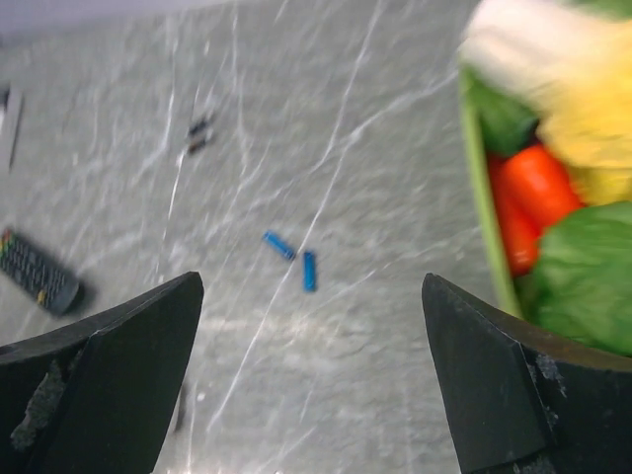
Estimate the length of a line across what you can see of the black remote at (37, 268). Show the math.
Actual size ~ 4.5 cm
Edge pixels: (22, 287), (47, 256)
Apparent size = sqrt((47 - 22)**2 + (287 - 256)**2) = 40 px
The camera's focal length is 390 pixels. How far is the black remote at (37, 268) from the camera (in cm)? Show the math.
Depth = focal length * actual size / apparent size = 390 * 4.5 / 40 = 43.9 cm
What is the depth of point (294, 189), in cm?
45.1
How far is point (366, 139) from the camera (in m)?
0.453
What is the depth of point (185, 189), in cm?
49.0
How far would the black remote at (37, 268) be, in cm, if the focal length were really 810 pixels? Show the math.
Depth = focal length * actual size / apparent size = 810 * 4.5 / 40 = 91.1 cm
